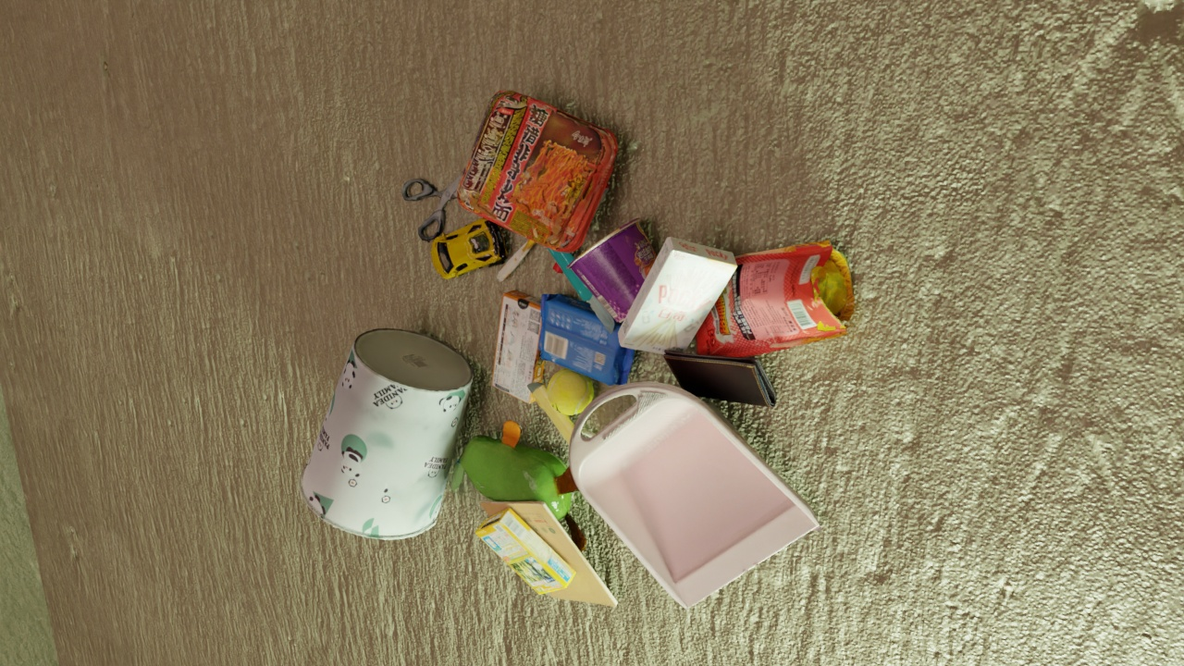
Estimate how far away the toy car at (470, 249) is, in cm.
124.5
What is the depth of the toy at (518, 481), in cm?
125.1
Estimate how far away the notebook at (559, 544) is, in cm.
124.6
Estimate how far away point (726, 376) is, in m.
1.03
